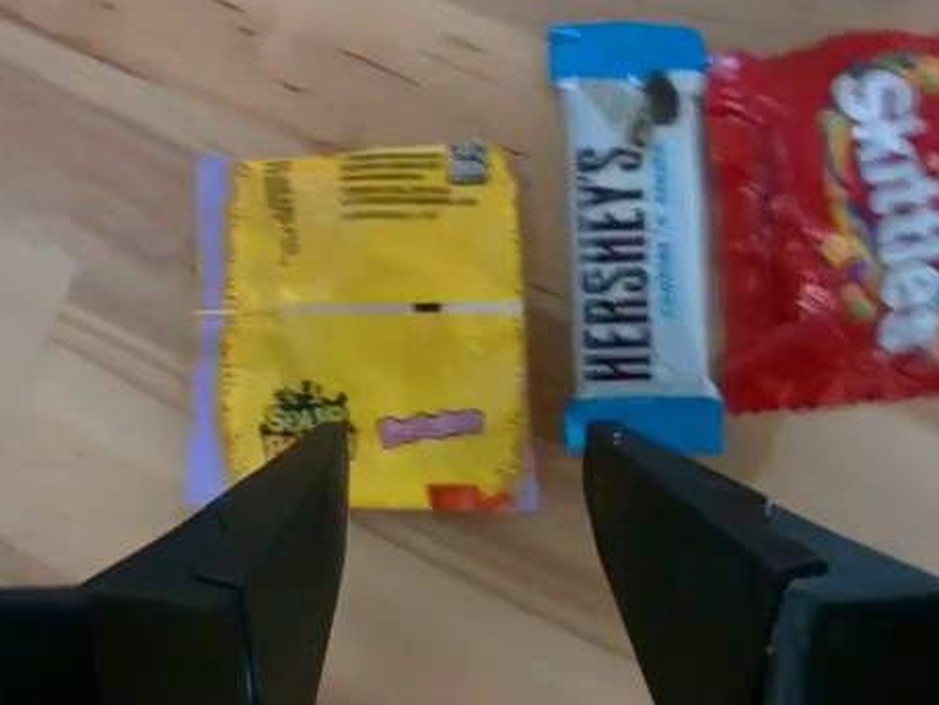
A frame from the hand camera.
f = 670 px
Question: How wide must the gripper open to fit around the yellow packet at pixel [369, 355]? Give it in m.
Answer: 0.077 metres

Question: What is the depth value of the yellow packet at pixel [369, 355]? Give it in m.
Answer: 0.153 metres

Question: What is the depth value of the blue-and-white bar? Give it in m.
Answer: 0.146 metres

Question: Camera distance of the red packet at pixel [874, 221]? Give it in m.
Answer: 0.138 metres

